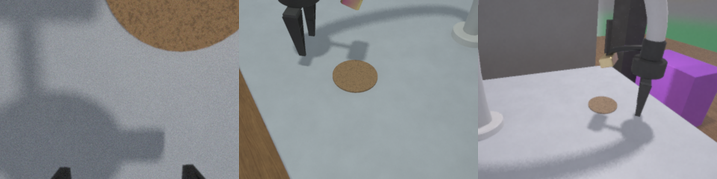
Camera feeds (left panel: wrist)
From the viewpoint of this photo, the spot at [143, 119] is 171mm away.
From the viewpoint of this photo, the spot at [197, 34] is 147mm away.
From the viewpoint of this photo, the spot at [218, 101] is 166mm away.
